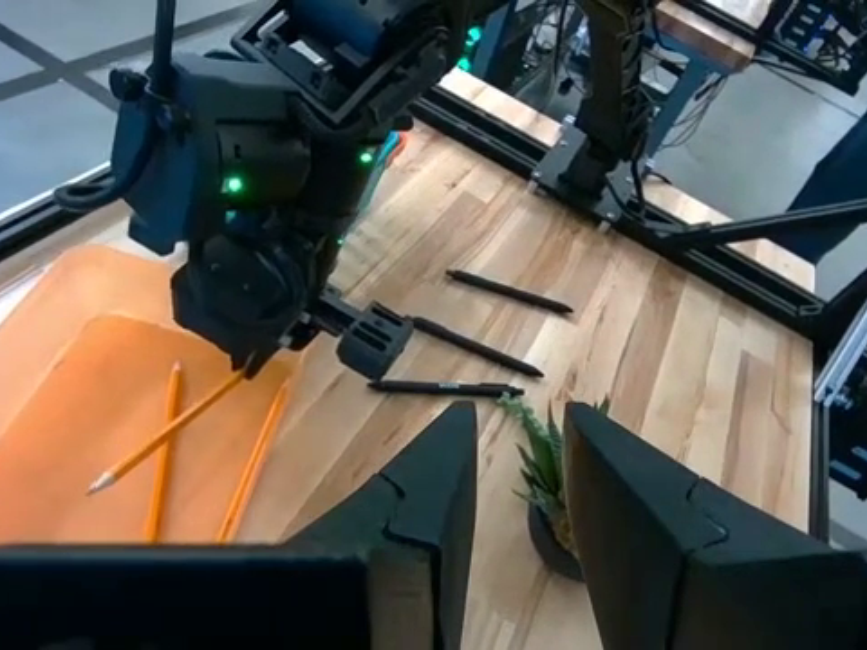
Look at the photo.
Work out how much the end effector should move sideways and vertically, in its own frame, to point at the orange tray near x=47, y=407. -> 12.3 inches to the left / 5.3 inches down
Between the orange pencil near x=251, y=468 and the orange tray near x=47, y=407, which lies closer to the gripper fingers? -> the orange pencil
